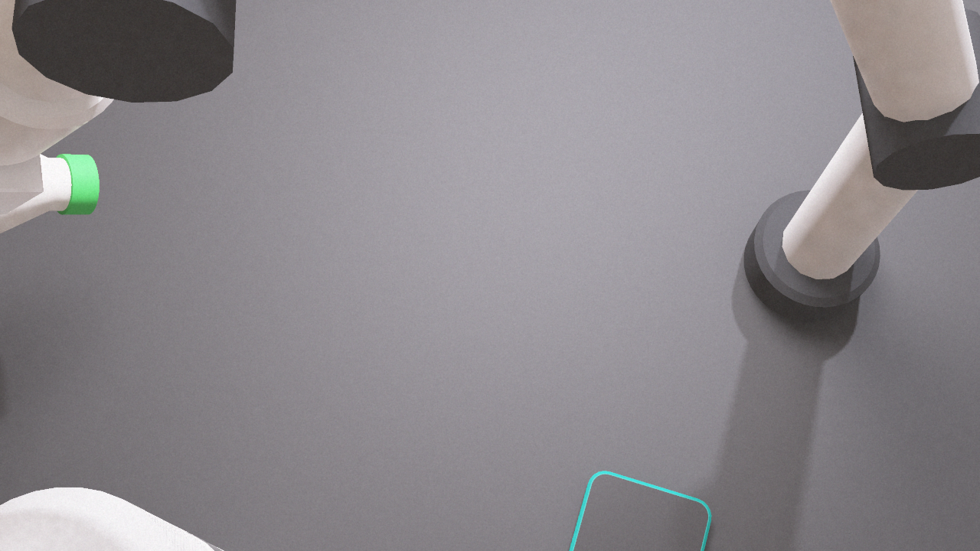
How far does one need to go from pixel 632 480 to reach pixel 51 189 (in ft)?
1.088

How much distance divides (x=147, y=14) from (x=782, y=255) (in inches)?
17.02

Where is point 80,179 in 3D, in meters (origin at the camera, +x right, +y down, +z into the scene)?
(-0.200, -0.047, 0.548)

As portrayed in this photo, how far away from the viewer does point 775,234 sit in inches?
24.64

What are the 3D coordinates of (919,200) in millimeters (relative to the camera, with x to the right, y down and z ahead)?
(257, -45, 672)

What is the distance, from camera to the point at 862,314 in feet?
2.122

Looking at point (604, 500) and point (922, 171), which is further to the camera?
point (604, 500)

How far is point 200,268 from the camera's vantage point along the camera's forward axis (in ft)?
2.147

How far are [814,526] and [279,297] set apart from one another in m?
0.323

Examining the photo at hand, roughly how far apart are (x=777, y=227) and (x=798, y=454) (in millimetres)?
126

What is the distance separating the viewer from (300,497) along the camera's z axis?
610 mm

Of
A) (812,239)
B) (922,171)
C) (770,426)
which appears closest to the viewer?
(922,171)

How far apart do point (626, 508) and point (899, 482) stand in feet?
0.499

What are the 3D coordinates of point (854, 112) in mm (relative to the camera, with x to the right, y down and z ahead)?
(224, -100, 692)

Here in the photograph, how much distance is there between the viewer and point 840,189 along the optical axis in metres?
0.530

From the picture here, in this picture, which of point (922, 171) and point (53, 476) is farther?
point (53, 476)

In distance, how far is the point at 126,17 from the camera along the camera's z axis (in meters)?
0.269

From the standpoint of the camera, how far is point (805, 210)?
579mm

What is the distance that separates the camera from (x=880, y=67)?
40.7 centimetres

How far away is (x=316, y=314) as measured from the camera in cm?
64.5

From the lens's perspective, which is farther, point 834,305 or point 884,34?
point 834,305

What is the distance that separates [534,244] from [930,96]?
279 millimetres

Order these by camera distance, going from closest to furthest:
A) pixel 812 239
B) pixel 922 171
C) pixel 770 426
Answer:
1. pixel 922 171
2. pixel 812 239
3. pixel 770 426
